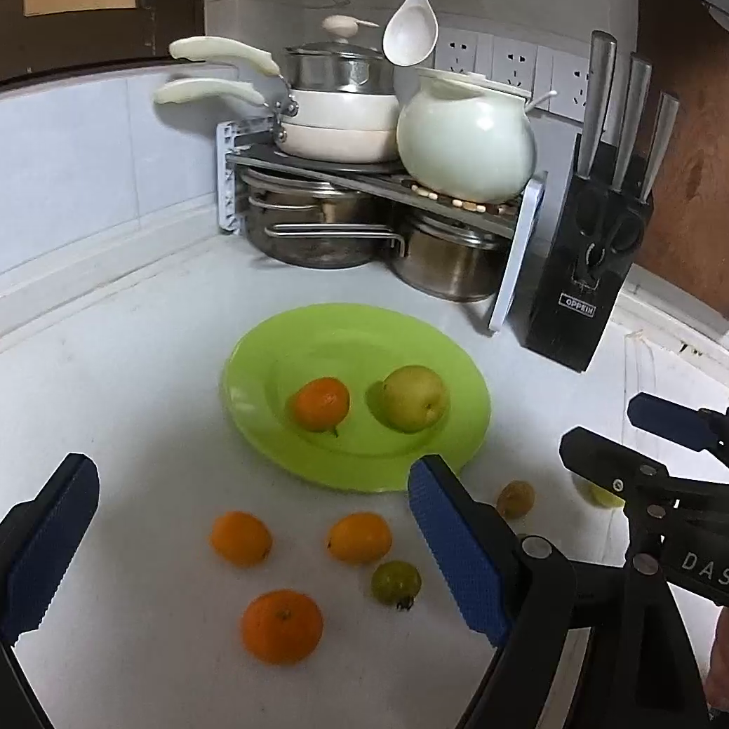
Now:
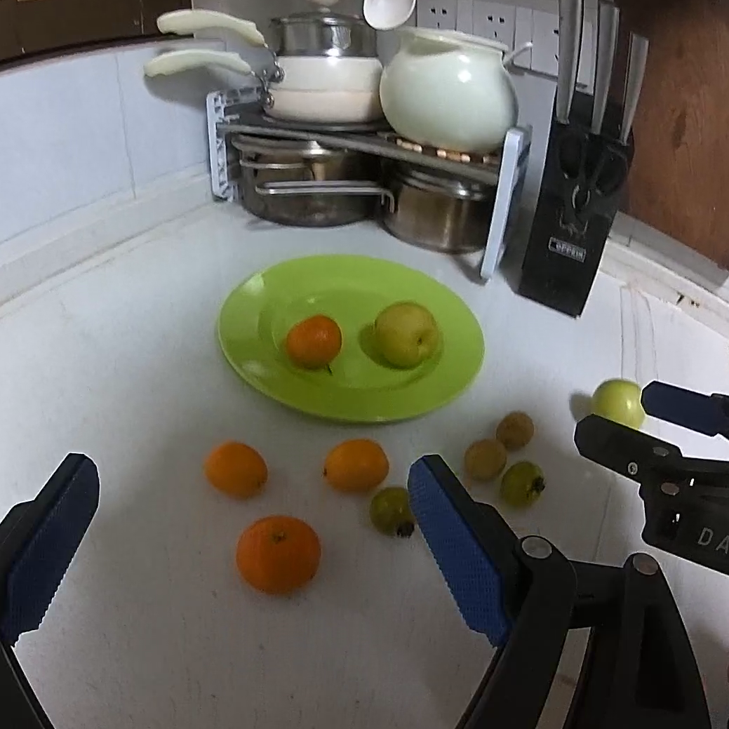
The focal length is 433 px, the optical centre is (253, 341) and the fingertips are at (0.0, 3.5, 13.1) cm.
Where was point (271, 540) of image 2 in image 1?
[276, 617]
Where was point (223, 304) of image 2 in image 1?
[229, 356]
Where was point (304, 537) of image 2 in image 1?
[307, 612]
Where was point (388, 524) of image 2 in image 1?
[389, 597]
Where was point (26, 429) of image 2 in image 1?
[25, 467]
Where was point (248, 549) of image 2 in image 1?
[252, 624]
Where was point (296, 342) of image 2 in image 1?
[304, 406]
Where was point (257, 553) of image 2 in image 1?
[262, 628]
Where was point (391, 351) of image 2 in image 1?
[399, 416]
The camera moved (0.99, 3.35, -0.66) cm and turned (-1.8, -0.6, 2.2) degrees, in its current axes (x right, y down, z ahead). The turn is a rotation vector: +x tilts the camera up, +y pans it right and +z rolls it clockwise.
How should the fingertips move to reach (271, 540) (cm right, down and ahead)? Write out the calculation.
In image 1: (276, 617)
Lens distortion: too large to triangulate
Estimated depth ≈ 18.9 cm
Right of the camera ≈ 0.9 cm
Down from the camera ≈ 9.4 cm
From the fingertips = (right, down, depth) - fingertips = (0.9, 9.4, 18.9) - (0.0, 3.5, 13.1) = (0.9, 5.9, 5.8) cm
Between the fingers? no
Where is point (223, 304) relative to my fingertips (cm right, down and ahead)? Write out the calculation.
In image 1: (229, 356)
Lens distortion: small
Without the rotation = (229, 356) rotated by (1.8, 0.6, -2.2) degrees = (234, 343)
Disparity in y = 343 - 304 = 39 px
Pixels from centre = 343 - 341 = 2 px
Depth = (focal length × move down - pixels from centre × move ahead) / disparity = (433 × 3.35 - 2 × (-0.66)) / 39 = (1450.55 - (-1.32)) / 39 = 1451.87 / 39 = 37.2 cm
Right of the camera = (x - centre x) × depth / focal length = (223 - 253) × 37.2 / 433 = -2.6 cm
Down from the camera = (y - centre y) × depth / focal length = (304 - 341) × 37.2 / 433 = -3.2 cm
From the fingertips = (right, down, depth) - fingertips = (-2.6, -3.2, 37.2) - (0.0, 3.5, 13.1) = (-2.6, -6.7, 24.1) cm
Between the fingers? no
